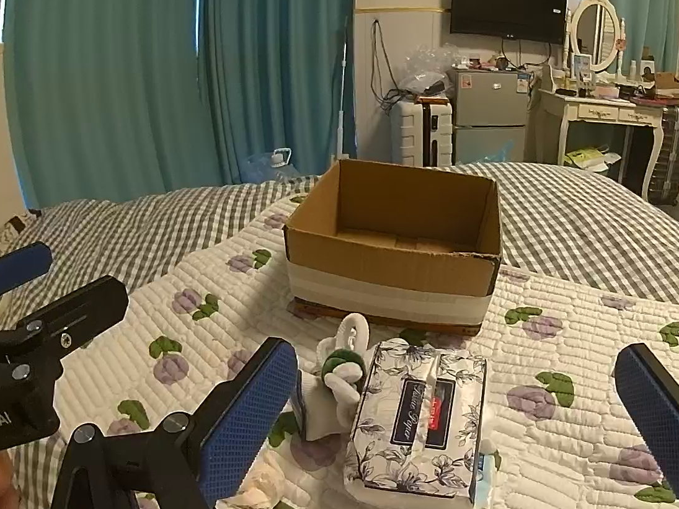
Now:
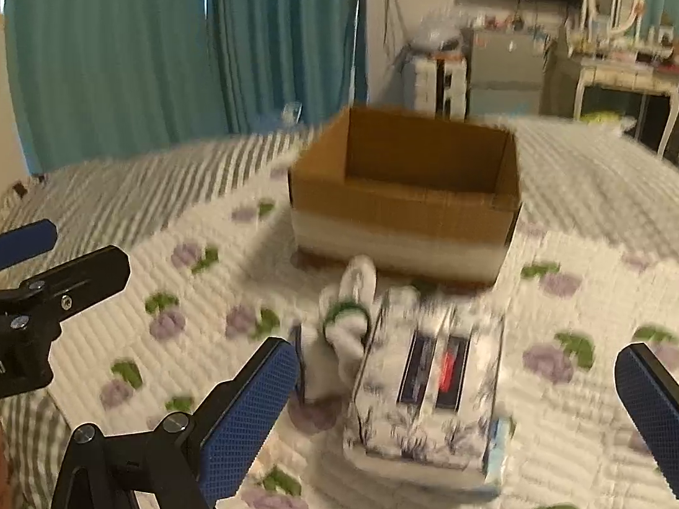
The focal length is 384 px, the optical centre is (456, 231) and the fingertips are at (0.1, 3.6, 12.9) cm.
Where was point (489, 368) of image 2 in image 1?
[474, 408]
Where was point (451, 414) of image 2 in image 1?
[440, 451]
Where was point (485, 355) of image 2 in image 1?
[470, 396]
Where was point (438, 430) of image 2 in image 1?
[428, 465]
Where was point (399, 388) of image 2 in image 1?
[392, 429]
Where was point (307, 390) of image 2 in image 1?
[308, 432]
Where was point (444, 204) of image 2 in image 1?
[430, 254]
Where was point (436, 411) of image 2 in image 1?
[426, 449]
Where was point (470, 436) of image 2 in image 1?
[457, 469]
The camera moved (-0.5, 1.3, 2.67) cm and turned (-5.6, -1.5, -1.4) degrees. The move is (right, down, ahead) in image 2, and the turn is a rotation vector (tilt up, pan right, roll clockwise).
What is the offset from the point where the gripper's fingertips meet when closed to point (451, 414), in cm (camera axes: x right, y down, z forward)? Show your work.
Match in image 1: (440, 451)
Lens distortion: too large to triangulate
Estimated depth ≈ 19.9 cm
Right of the camera ≈ -0.3 cm
Down from the camera ≈ 10.3 cm
Offset = (right, down, depth) − fingertips = (-0.3, 10.3, 19.9) − (0.1, 3.6, 12.9) = (-0.4, 6.7, 7.0) cm
Would the fingertips close on that exact spot? no
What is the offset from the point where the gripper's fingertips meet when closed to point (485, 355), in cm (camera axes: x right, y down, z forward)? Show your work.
Match in image 1: (470, 396)
Lens distortion: small
Without the rotation = (470, 396) rotated by (5.6, 1.5, 1.4) degrees = (476, 354)
Parallax in x = 476 − 485 = -9 px, too small to triangulate
Estimated depth ≈ 22.7 cm
Right of the camera ≈ 1.8 cm
Down from the camera ≈ 7.6 cm
Offset = (right, down, depth) − fingertips = (1.8, 7.6, 22.7) − (0.1, 3.6, 12.9) = (1.7, 4.0, 9.8) cm
Would the fingertips close on that exact spot? no
